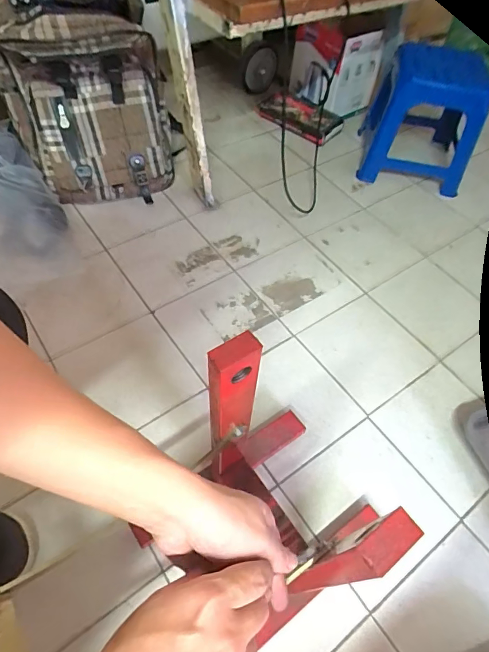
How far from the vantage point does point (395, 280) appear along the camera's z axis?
0.841 meters

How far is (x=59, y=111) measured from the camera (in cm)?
82.8

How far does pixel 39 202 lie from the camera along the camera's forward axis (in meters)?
0.786

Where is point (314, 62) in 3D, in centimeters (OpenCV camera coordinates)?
(17.7, -66.5, 104.0)

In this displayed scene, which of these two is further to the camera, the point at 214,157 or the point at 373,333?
the point at 214,157

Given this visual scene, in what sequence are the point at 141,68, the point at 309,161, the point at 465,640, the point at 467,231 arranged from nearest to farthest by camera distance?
the point at 465,640 < the point at 141,68 < the point at 467,231 < the point at 309,161

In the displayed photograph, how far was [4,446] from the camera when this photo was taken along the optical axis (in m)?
0.230

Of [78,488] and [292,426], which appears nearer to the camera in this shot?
[78,488]

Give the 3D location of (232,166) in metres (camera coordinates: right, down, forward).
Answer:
(-0.029, -0.403, 1.041)

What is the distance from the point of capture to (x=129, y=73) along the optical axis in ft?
2.683

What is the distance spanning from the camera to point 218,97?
46.40 inches

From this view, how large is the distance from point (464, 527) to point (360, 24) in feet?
3.268

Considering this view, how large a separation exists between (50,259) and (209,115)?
67.3 cm

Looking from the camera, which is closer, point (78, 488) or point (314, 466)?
point (78, 488)

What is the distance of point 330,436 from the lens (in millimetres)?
660

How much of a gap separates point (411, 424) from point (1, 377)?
24.47 inches

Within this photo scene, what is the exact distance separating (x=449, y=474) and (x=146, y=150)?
854 millimetres

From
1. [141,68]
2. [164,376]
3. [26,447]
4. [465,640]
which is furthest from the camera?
[141,68]

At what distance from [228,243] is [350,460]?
1.688 feet

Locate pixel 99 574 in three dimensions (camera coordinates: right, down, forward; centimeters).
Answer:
(-19.4, 33.4, 54.1)

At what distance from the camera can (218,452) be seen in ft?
1.399

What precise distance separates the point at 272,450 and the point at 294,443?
5.0 centimetres

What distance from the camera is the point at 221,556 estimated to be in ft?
0.878
